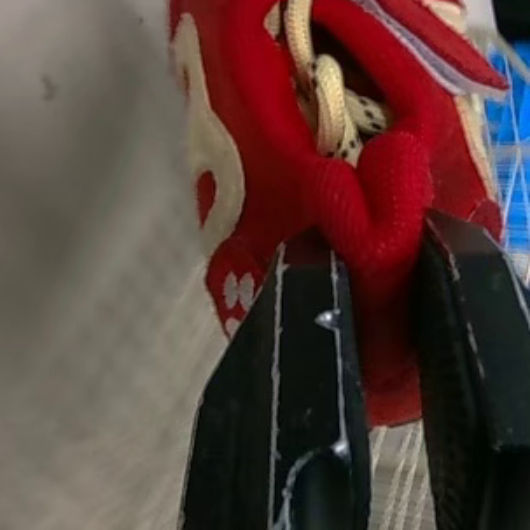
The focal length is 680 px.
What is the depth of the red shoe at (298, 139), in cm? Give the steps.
True size ≈ 5.1 cm
Edges: (191, 155), (480, 112)
Size in pixels = √((480 − 191)² + (155 − 112)²) = 292 px
Depth = focal length × true size ÷ size in pixels = 680 × 5.1 ÷ 292 = 11.9 cm
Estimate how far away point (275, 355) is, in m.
0.07
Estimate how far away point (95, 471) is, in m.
0.23
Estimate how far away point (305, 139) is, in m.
0.11
